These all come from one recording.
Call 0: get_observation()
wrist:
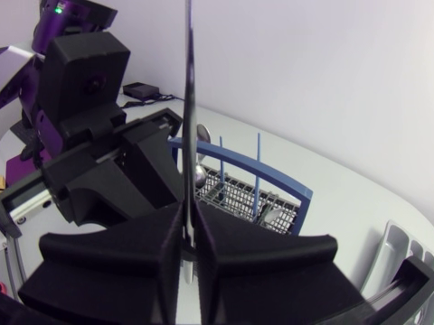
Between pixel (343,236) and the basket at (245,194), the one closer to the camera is the basket at (245,194).
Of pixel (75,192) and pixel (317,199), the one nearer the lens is pixel (75,192).
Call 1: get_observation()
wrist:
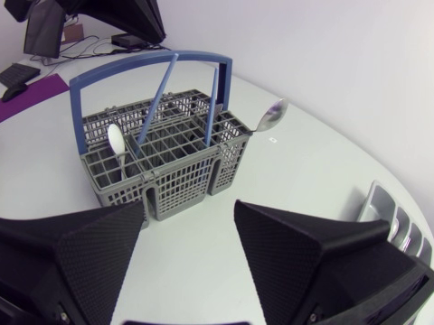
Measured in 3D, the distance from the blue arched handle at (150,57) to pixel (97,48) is 108.5 cm.
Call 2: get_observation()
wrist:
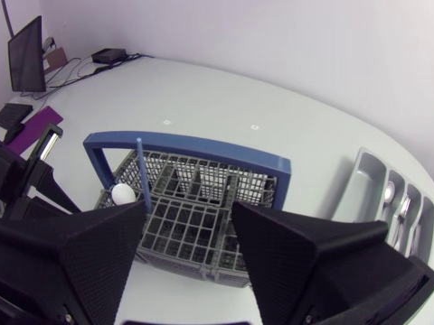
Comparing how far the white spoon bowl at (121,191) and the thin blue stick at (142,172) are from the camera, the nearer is the thin blue stick.
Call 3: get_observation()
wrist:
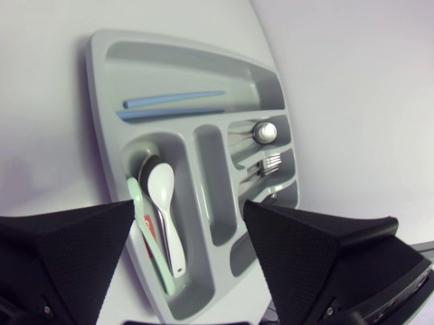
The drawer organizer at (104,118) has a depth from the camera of 12.0 cm.
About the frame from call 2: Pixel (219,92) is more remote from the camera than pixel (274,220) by 57.3 cm.
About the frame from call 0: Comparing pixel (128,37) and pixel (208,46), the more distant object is pixel (128,37).
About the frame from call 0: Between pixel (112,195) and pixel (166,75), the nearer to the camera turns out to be pixel (112,195).
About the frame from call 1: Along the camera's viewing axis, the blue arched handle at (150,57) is 18.4 cm out.
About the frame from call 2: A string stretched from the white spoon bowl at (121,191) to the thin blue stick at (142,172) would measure 6.4 cm.
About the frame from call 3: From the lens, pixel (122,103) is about 16.3 cm away.
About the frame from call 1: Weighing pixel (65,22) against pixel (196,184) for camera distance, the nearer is pixel (196,184).
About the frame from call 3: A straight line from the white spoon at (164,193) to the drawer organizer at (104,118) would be 8.7 cm long.
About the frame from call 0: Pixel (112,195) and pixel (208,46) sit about 86.1 cm from each other.
